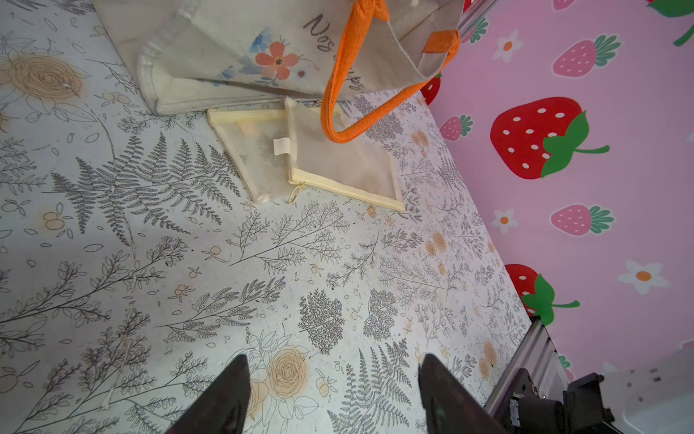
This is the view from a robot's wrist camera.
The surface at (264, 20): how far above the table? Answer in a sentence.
It's 11.9 cm up.
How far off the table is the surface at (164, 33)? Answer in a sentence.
Its height is 7.2 cm.
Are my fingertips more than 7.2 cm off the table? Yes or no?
Yes
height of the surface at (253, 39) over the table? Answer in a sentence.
Its height is 10.0 cm.
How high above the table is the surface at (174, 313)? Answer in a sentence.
It's 0.0 cm up.
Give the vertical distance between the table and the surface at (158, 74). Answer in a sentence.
Its height is 2.1 cm.
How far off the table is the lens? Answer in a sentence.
It's 24.5 cm up.
